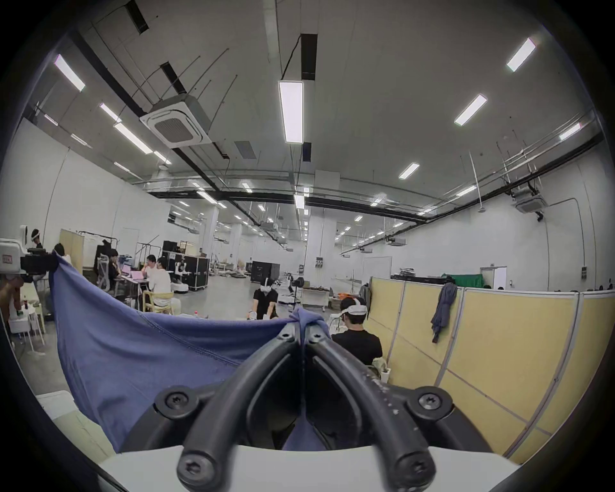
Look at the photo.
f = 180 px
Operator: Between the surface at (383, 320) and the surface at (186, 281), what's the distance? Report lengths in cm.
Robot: around 613.3 centimeters
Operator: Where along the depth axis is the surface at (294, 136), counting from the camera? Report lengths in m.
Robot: around 2.434 meters
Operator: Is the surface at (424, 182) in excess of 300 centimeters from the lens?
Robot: yes
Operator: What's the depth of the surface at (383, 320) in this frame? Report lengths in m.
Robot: around 2.297 meters
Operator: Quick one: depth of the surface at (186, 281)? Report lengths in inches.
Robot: around 211.7 inches
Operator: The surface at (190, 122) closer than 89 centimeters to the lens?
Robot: no
